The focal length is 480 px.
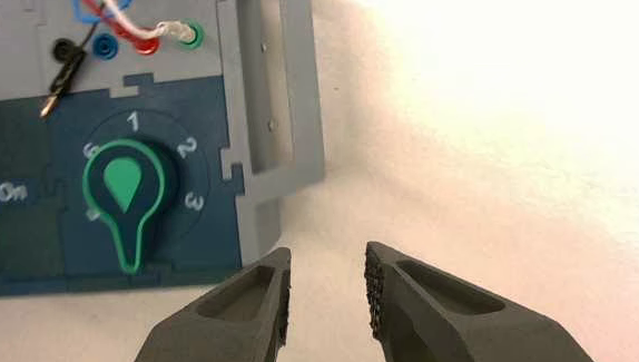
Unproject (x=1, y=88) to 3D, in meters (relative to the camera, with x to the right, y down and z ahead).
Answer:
(-0.176, -0.051, 0.254)

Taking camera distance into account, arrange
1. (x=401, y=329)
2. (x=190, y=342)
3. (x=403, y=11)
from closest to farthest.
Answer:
(x=190, y=342), (x=401, y=329), (x=403, y=11)

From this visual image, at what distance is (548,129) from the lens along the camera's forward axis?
321mm

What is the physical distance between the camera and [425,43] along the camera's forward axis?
322mm

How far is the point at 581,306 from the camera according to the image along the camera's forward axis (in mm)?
328

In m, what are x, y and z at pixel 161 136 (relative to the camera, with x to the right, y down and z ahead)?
(-0.084, -0.024, 0.250)

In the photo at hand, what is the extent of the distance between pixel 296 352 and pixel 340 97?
0.184m

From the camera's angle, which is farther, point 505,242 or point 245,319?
point 505,242

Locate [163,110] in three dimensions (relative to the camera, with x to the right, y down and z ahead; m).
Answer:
(-0.083, -0.037, 0.249)

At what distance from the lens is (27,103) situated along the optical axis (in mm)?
254

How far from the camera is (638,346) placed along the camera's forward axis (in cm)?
32.7

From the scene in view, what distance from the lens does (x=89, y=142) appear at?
0.830 feet

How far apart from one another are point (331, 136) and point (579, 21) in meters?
0.180

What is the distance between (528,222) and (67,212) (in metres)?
0.290

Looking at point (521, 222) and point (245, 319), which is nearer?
point (245, 319)

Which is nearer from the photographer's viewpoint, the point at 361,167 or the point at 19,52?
the point at 19,52

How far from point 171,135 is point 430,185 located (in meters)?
0.176

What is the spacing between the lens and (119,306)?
0.349m

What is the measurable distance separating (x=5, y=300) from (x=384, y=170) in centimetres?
30.4

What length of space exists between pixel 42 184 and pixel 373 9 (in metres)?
0.234

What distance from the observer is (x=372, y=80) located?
32.6cm

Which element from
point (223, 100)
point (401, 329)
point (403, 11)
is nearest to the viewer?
point (401, 329)

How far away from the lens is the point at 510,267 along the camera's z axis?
1.078 ft
